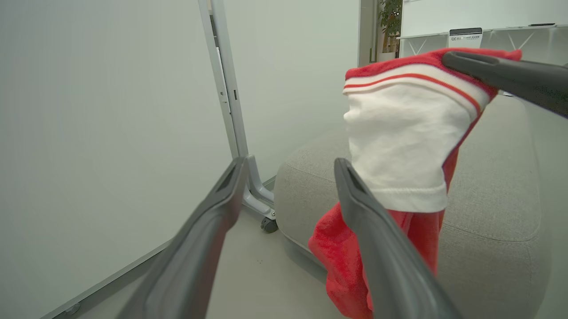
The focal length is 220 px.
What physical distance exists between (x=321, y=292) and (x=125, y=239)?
569 millimetres

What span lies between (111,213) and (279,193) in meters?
0.46

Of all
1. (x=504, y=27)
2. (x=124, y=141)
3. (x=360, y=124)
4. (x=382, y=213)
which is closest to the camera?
(x=382, y=213)

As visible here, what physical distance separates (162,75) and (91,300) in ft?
2.28

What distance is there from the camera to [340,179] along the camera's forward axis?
0.10 meters

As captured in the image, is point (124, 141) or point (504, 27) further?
point (504, 27)

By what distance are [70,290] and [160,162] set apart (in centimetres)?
39.8

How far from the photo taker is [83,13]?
0.45 meters

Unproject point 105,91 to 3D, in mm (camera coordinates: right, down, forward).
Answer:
(-433, -150, 510)

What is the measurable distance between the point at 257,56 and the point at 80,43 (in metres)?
0.52

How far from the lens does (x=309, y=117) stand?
112.3cm

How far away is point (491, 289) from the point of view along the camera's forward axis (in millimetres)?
298

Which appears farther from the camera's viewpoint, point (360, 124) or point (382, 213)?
point (360, 124)

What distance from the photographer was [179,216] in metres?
0.71

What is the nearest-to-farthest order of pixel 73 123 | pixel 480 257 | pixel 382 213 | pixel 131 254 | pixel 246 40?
pixel 382 213 → pixel 480 257 → pixel 73 123 → pixel 131 254 → pixel 246 40

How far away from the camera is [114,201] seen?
22.38 inches

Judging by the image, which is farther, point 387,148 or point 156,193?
point 156,193

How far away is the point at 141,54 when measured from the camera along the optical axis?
55.1 cm

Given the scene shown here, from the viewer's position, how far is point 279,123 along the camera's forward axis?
97.6cm

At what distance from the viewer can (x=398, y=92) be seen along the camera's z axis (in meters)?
0.16

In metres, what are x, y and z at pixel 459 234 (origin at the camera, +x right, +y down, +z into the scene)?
(0.270, 0.126, 0.326)

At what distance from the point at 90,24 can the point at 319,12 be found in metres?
0.89

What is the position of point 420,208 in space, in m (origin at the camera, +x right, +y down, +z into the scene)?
(0.092, 0.037, 0.144)
